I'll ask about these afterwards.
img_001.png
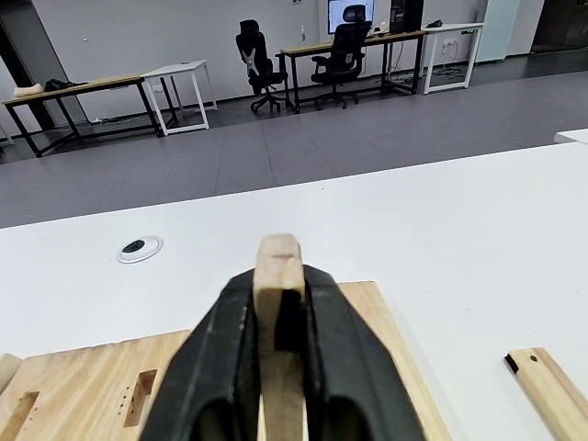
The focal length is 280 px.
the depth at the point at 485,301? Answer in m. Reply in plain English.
Looking through the camera, the point at 485,301 is about 0.224 m away.
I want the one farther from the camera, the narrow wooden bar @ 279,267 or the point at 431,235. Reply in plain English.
In this photo, of the narrow wooden bar @ 279,267 and the point at 431,235, the more distant one is the point at 431,235.
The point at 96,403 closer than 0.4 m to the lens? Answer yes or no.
Yes
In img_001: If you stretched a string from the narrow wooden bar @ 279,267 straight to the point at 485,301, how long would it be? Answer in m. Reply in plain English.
The segment joining the narrow wooden bar @ 279,267 and the point at 485,301 has a length of 0.223 m.
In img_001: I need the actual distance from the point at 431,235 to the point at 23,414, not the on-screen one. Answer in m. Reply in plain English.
The 3D distance between the point at 431,235 and the point at 23,414 comes to 0.368 m.
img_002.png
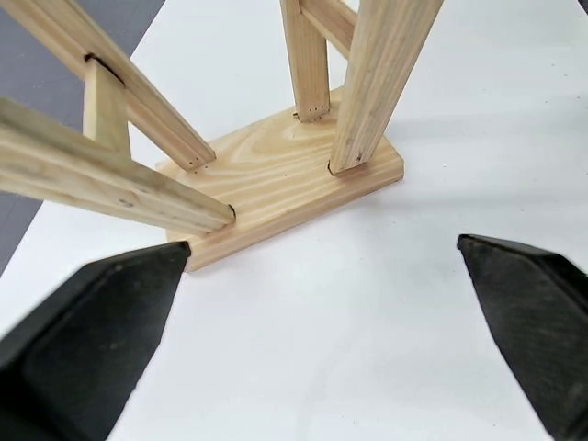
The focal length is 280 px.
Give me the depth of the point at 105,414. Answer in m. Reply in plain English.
The point at 105,414 has a depth from the camera of 0.063 m.
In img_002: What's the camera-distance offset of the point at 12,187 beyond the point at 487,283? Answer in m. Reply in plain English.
The distance from the camera to the point at 12,187 exceeds that to the point at 487,283 by 0.027 m.
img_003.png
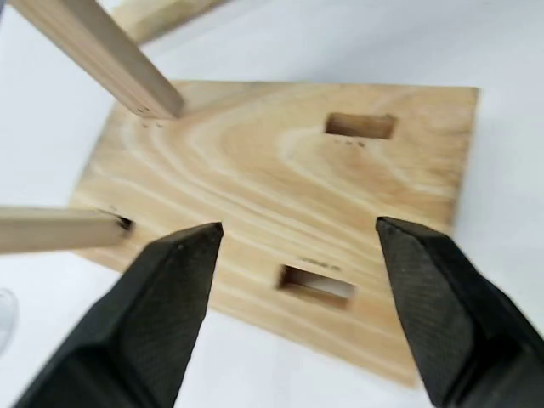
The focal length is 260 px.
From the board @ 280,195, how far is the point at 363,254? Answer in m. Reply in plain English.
Taking depth into account, the board @ 280,195 and the point at 363,254 are 0.055 m apart.
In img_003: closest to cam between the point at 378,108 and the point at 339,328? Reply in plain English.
Comparing the point at 378,108 and the point at 339,328, the smaller distance from the camera belongs to the point at 339,328.
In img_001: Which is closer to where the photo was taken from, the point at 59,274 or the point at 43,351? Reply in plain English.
Between the point at 59,274 and the point at 43,351, the lens is nearest to the point at 43,351.
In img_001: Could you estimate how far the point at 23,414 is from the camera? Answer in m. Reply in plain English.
The depth of the point at 23,414 is 0.182 m.
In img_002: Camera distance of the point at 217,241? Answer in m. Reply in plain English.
The point at 217,241 appears at a camera distance of 0.229 m.
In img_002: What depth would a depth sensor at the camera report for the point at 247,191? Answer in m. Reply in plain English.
Seen from the camera, the point at 247,191 lies at a depth of 0.246 m.
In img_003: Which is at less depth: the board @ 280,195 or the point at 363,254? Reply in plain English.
Of the board @ 280,195 and the point at 363,254, nearest the camera position is the point at 363,254.
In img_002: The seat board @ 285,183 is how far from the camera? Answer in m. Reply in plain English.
Looking through the camera, the seat board @ 285,183 is about 0.243 m away.
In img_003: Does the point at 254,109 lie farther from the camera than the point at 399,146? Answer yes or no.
Yes
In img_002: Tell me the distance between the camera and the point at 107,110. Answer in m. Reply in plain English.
The camera depth at the point at 107,110 is 0.157 m.
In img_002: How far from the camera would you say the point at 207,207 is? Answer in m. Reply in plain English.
The photo places the point at 207,207 at a depth of 0.202 m.
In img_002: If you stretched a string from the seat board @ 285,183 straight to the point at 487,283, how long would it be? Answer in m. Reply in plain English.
The estimated distance from the point at 487,283 to the seat board @ 285,183 is 0.186 m.
